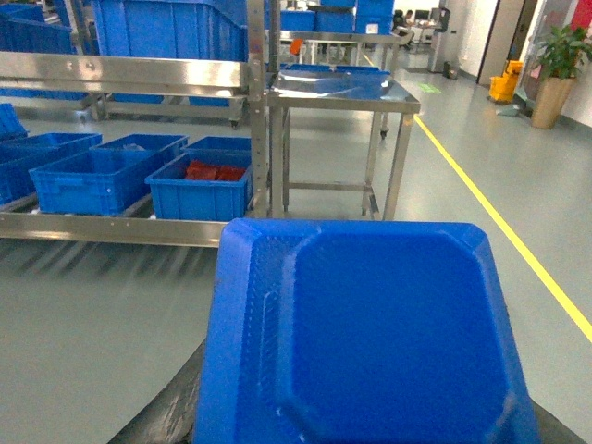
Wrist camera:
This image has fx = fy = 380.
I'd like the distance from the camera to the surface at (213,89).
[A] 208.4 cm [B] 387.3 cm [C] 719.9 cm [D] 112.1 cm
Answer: D
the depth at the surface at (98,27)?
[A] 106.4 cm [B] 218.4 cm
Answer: A
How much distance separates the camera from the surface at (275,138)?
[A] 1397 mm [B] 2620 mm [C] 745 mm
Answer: A
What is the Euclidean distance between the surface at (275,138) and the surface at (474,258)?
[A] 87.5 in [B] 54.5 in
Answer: B
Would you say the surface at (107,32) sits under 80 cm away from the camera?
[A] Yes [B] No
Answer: B
